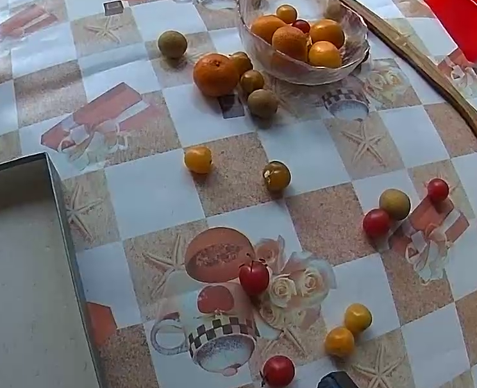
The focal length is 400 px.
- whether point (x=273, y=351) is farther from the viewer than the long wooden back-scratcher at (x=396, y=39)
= no
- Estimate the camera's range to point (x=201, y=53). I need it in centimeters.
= 36.9
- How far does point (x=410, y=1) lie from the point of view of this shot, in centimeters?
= 46.4
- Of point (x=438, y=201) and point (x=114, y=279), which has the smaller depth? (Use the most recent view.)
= point (x=114, y=279)
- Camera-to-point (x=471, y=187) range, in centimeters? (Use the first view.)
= 36.2
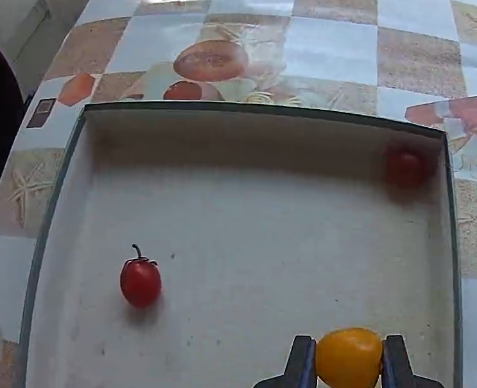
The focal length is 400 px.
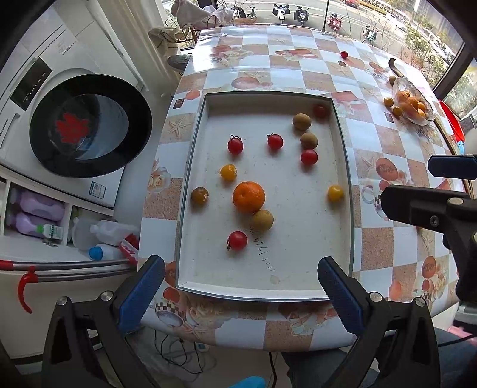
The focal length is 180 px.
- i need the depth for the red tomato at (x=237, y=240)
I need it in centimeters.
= 21.4
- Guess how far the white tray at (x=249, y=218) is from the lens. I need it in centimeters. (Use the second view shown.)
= 21.4
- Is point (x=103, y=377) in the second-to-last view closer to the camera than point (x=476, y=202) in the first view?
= yes
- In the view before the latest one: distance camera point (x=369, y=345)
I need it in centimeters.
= 10.2
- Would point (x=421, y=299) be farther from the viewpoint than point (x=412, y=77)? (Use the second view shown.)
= no
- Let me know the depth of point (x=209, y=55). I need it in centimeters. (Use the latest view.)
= 33.9
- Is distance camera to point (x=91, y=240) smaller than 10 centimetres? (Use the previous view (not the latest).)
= no
